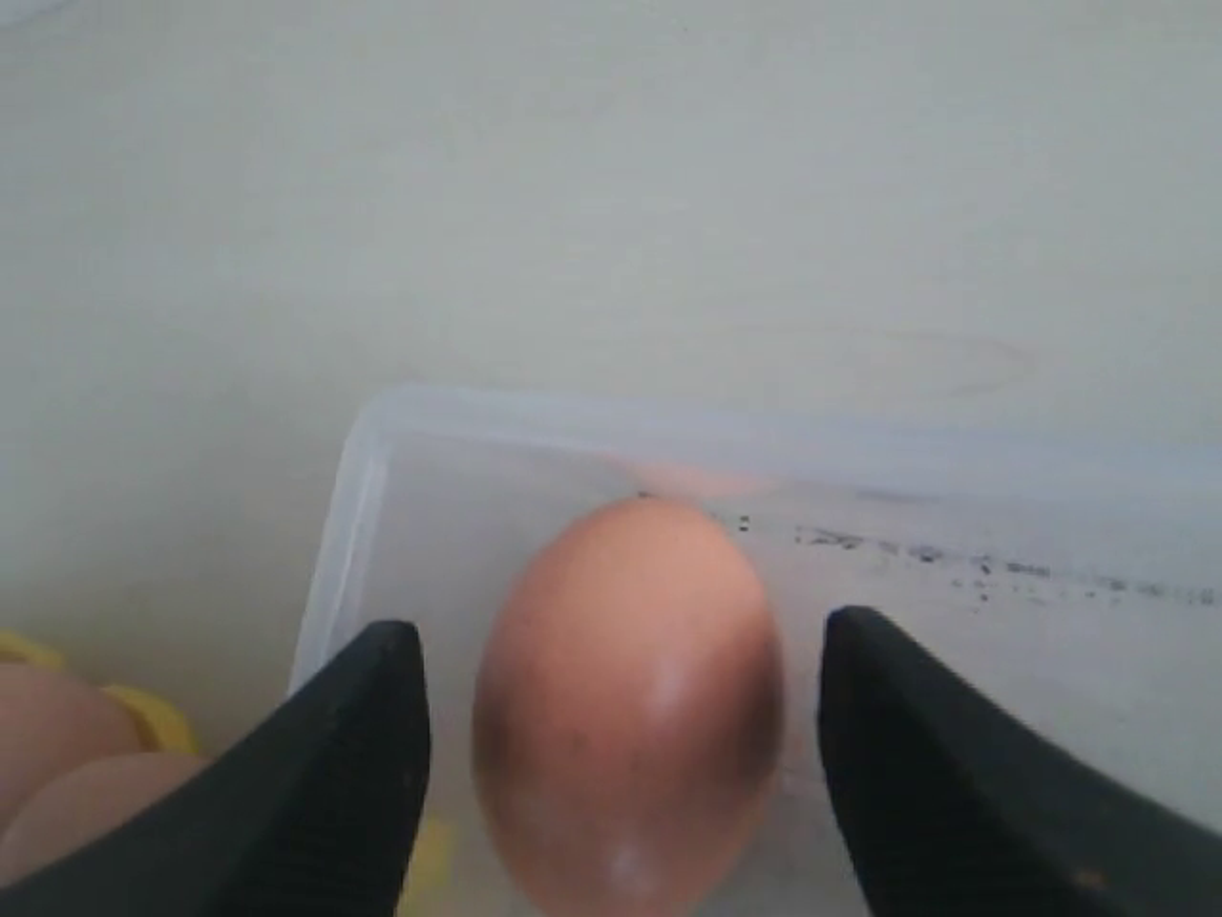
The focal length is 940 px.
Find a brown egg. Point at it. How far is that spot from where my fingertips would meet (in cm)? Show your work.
Where the fingertips would meet: at (619, 684), depth ≈ 12.0 cm
Brown egg: at (625, 725), depth ≈ 11.7 cm
Ahead = object depth − fingertip depth = 11.7 − 12.0 = -0.3 cm
Right of the fingertips ≈ 0.1 cm
Down from the fingertips ≈ 0.4 cm
Distance = √(ahead² + right² + down²) = √((-0.3)² + 0.1² + 0.4²) = 0.5 cm
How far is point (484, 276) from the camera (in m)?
0.215
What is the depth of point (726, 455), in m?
0.168
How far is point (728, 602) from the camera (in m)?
0.128
